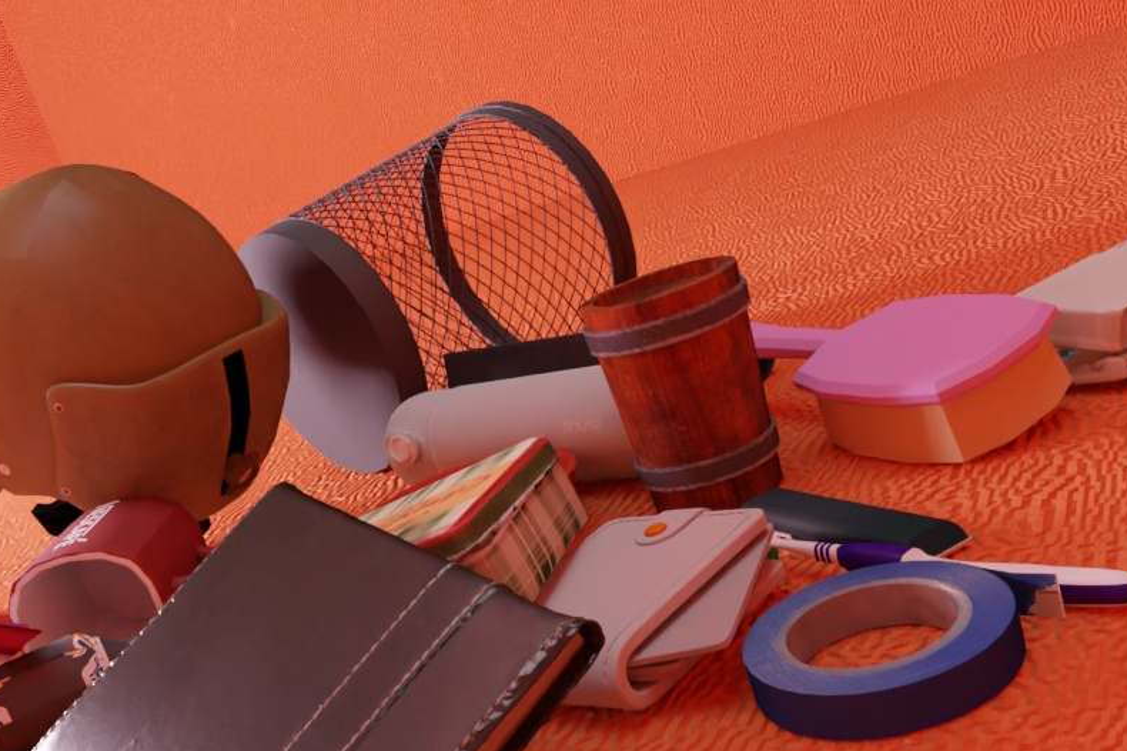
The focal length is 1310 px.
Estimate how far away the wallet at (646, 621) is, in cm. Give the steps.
Edge pixels: (545, 587), (773, 587)
Physical span ≈ 8.8 cm
Span in the image = 773 - 545 = 228 px
Depth = focal length * physical span / span in the image = 1310 * 8.8 / 228 = 50.6 cm
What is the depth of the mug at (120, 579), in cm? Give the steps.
Edge pixels: (178, 505), (44, 641)
Physical span ≈ 10.5 cm
Span in the image = sqrt((178 - 44)^2 + (641 - 505)^2) = 191 px
Depth = focal length * physical span / span in the image = 1310 * 10.5 / 191 = 72.0 cm
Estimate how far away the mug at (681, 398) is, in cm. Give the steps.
Edge pixels: (653, 272), (725, 508)
Physical span ≈ 12.5 cm
Span in the image = sqrt((725 - 653)^2 + (508 - 272)^2) = 247 px
Depth = focal length * physical span / span in the image = 1310 * 12.5 / 247 = 66.3 cm
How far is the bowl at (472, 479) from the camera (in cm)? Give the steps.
Edge pixels: (379, 515), (554, 447)
Physical span ≈ 10.0 cm
Span in the image = sqrt((554 - 379)^2 + (515 - 447)^2) = 188 px
Depth = focal length * physical span / span in the image = 1310 * 10.0 / 188 = 69.7 cm
